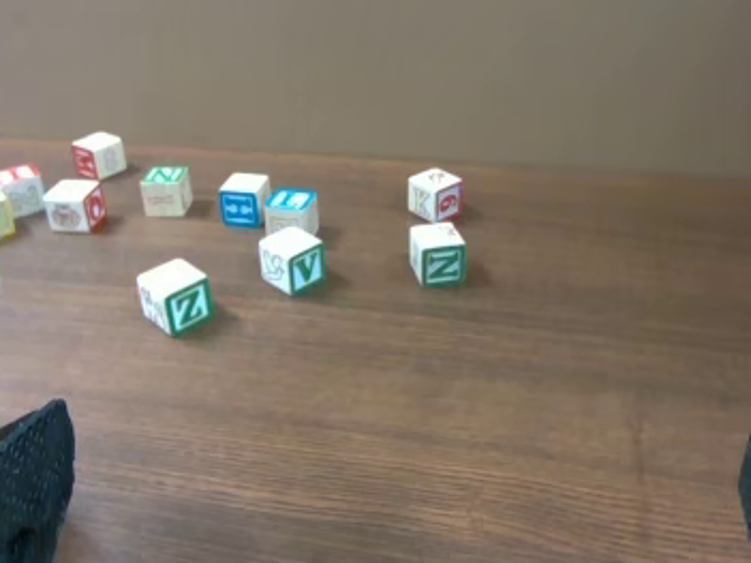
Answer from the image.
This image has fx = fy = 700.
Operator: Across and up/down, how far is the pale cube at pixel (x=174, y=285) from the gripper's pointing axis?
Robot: 13.8 centimetres left, then 14.7 centimetres down
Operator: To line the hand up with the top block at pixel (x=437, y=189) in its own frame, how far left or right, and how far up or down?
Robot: 1.9 centimetres right, then 14.5 centimetres down
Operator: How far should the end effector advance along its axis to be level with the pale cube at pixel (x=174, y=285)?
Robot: around 27.3 centimetres
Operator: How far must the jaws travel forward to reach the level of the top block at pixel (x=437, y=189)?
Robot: around 40.6 centimetres
